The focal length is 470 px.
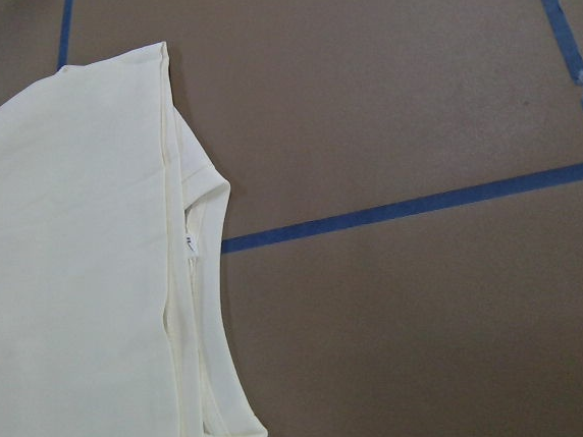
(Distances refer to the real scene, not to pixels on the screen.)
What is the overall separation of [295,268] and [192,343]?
3.15 inches

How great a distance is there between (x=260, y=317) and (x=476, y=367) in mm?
127

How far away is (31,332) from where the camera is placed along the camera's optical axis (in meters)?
0.343

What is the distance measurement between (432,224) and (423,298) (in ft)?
0.148

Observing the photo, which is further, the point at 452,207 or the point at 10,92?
the point at 10,92

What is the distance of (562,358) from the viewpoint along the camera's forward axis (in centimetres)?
23.7

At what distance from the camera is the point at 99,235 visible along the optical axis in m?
0.354

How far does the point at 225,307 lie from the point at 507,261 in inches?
6.76

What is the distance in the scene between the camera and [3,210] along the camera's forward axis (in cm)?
39.6

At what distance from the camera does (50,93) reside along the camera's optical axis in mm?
429

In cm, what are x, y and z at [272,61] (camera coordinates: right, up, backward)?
(-1.4, 12.1, -36.3)

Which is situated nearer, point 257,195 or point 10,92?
point 257,195

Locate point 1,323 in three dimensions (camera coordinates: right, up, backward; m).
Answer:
(-0.217, -0.078, -0.354)

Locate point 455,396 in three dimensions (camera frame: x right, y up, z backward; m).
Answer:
(0.086, -0.094, -0.246)

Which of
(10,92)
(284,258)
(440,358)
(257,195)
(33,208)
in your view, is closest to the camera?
(440,358)

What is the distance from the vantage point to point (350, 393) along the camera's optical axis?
0.863 ft

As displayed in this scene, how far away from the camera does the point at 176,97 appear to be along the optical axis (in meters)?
0.383

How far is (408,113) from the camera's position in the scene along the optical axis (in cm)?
31.1

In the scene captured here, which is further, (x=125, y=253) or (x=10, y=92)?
(x=10, y=92)

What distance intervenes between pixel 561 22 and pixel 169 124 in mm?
283

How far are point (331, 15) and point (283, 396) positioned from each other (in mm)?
275

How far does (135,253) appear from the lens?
336 mm

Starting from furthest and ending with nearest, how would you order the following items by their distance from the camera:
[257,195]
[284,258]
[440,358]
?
[257,195]
[284,258]
[440,358]
